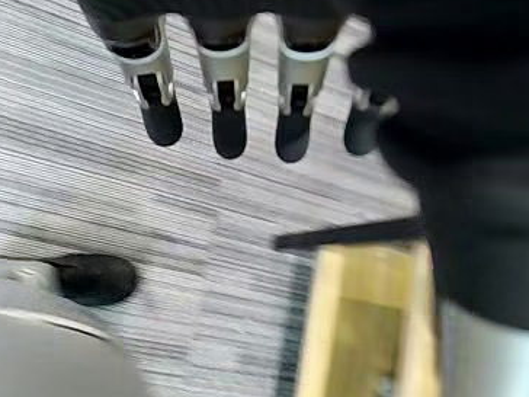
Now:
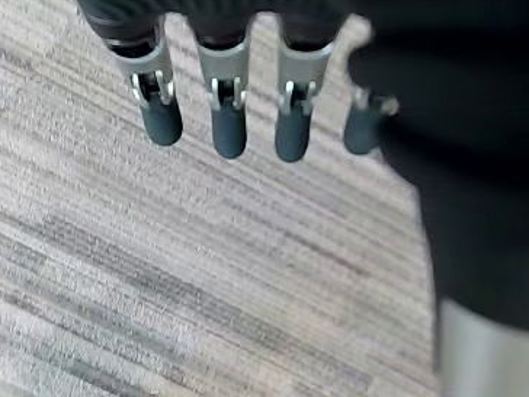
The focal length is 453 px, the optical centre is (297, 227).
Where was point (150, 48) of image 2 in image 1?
on the gripper
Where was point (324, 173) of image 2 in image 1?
hidden
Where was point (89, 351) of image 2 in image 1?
out of view
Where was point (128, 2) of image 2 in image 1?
on the gripper
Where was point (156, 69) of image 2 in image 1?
on the gripper
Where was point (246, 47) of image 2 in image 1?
on the gripper
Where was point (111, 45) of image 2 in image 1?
on the gripper
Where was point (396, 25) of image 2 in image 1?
on the gripper
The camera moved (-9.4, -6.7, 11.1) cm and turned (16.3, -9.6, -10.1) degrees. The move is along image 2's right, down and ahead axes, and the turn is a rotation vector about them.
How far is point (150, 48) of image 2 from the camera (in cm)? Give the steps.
Match in image 1: it moves with the camera, so can't triangulate
Depth ≈ 12.1 cm
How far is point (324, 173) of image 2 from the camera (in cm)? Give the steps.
Match in image 1: hidden, so can't triangulate
Depth ≈ 59.3 cm
